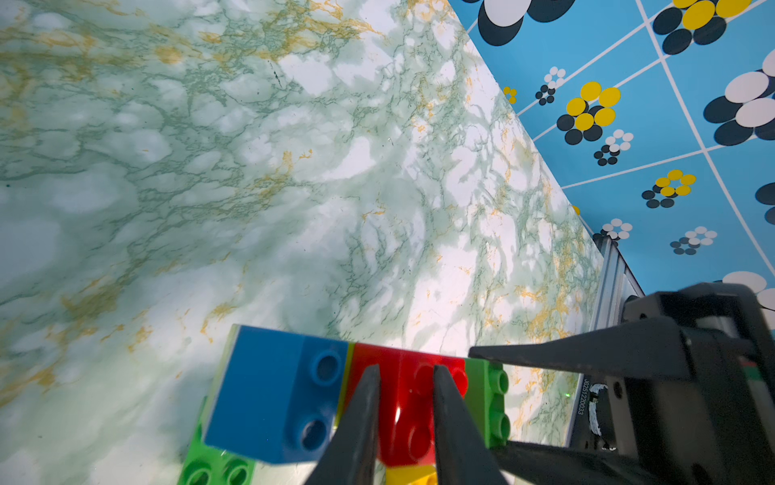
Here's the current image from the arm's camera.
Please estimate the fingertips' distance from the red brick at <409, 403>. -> about 0.3 inches
